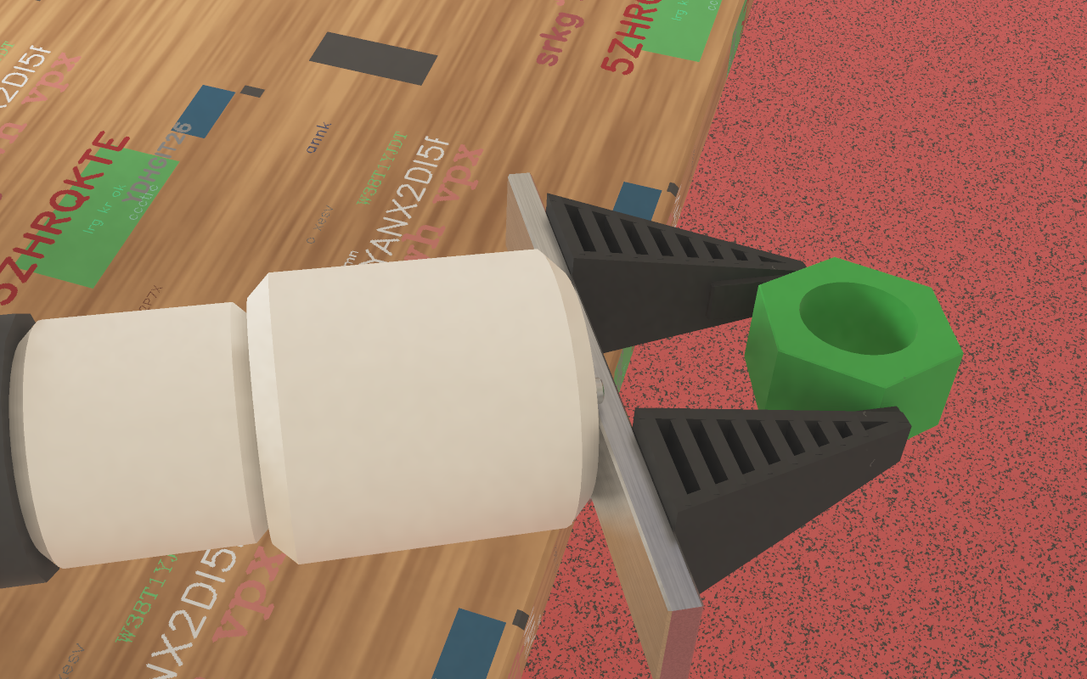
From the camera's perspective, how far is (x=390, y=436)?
0.677ft

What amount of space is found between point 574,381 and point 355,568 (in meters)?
0.16

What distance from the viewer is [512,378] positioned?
0.691 ft

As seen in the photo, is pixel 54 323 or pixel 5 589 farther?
pixel 5 589

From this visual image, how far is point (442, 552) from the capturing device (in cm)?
34.9

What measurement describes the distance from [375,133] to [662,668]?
29.8 cm

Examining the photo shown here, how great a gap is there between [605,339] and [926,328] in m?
0.07

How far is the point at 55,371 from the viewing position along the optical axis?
0.20 metres

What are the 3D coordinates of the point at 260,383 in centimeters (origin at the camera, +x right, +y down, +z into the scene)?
(-5.0, 0.8, 20.6)

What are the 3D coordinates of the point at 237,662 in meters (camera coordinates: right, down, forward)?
(-0.086, 0.091, 0.331)

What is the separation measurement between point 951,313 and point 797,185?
219mm

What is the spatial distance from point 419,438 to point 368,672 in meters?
0.15

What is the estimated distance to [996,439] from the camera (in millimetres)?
1096

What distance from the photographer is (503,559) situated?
348mm

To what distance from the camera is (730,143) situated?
1.32m

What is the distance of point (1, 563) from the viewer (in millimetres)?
204

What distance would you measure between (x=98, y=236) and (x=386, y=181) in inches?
4.13

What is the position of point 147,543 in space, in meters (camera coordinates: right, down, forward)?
(-0.072, 0.037, 0.212)

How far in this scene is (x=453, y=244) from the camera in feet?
1.37
